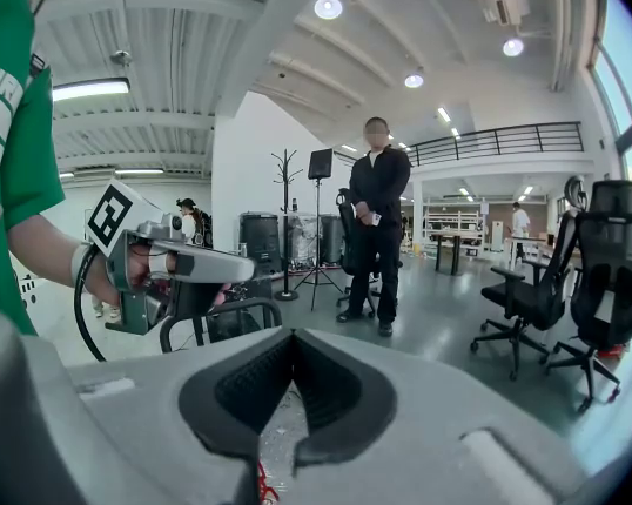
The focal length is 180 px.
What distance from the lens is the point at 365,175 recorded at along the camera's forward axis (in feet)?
4.105

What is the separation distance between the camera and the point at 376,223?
3.885 feet

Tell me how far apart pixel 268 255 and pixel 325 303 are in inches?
43.94

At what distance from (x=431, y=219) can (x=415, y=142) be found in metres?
2.624

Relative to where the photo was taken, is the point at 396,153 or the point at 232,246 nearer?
the point at 396,153

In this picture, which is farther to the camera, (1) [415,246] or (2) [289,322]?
(1) [415,246]

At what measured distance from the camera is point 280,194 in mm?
2740

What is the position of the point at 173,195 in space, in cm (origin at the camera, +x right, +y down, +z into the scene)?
(-351.2, -139.2, 341.3)

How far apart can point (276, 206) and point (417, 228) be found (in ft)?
15.034

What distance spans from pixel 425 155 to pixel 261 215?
5.707 meters

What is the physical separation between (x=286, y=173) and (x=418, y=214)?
4.962 m

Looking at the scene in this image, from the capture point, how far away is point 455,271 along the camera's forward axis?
2.859 metres

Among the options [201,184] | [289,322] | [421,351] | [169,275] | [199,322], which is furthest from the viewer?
[201,184]

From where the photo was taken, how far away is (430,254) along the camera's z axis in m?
4.677

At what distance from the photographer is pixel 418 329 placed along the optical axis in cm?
138.5

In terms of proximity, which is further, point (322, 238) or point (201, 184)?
point (201, 184)

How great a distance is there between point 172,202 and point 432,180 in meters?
7.463

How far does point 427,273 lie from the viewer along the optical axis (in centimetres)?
299.4

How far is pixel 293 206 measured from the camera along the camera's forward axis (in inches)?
115.63

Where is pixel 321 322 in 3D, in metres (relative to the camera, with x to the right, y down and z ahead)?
(0.055, 0.630, 1.551)

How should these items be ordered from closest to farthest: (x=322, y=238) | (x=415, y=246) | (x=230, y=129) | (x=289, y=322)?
(x=289, y=322) → (x=230, y=129) → (x=322, y=238) → (x=415, y=246)

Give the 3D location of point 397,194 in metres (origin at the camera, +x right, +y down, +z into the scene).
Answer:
(0.573, -0.395, 1.150)

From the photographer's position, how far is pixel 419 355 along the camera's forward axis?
1.078 m
